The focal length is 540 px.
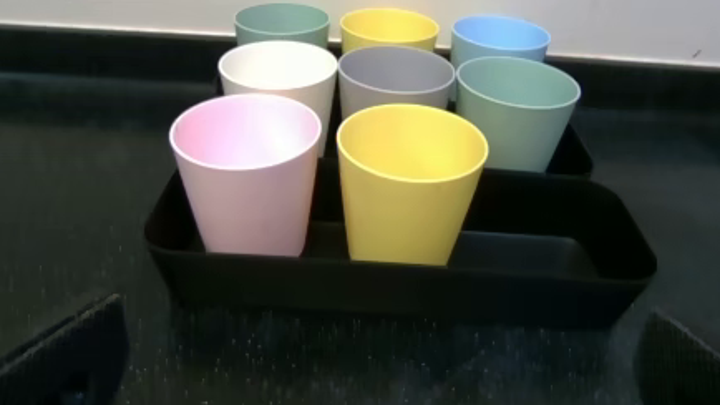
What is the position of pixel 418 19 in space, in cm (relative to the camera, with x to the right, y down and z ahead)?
(4.7, -14.6, 42.0)

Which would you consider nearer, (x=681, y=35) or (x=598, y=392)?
(x=598, y=392)

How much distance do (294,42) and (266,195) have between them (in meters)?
0.174

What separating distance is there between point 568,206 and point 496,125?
6.5cm

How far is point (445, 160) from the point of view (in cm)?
29.9

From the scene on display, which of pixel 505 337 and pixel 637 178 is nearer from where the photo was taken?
pixel 505 337

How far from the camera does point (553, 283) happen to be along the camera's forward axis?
0.852ft

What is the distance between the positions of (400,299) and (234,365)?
0.087 meters

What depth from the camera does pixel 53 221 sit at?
1.117 ft

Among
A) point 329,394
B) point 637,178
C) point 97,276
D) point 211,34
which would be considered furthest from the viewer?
point 211,34

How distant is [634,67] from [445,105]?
22.1 centimetres

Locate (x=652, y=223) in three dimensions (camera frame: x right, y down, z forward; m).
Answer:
(0.198, 0.014, 0.366)

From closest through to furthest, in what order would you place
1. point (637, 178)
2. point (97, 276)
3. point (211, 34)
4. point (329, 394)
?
point (329, 394) → point (97, 276) → point (637, 178) → point (211, 34)

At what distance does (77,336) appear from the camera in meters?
0.084

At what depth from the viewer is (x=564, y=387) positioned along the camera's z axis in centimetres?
26.2

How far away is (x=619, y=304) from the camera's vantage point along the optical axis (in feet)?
0.885

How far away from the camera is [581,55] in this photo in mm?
469

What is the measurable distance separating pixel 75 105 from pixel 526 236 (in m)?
0.386

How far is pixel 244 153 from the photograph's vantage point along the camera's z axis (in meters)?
0.295

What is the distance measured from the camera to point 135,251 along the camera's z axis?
12.68 inches

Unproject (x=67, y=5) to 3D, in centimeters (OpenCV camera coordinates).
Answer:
(-26.4, -17.7, 46.8)

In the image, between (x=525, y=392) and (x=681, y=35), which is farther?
(x=681, y=35)

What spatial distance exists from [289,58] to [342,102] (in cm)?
4.8
